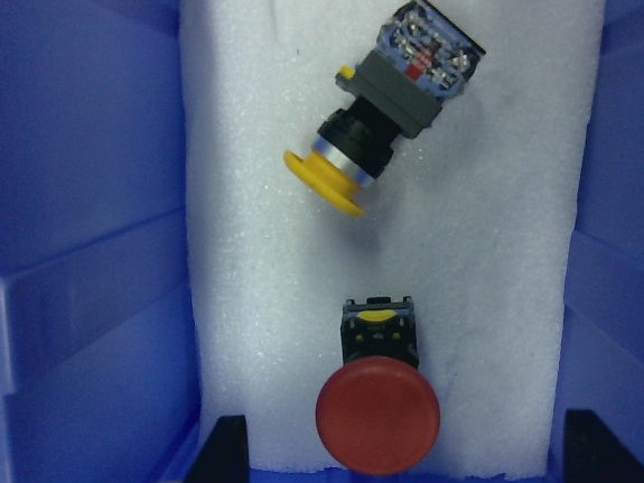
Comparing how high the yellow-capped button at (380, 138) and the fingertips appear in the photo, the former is higher.
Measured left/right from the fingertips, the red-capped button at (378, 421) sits 0.7 centimeters to the left.
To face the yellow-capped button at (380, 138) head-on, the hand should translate 0.6 centimeters to the left and 9.1 centimeters up.
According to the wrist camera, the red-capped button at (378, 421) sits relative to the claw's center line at 0.4 centimeters up.
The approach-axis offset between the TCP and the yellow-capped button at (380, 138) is 4.2 centimeters.
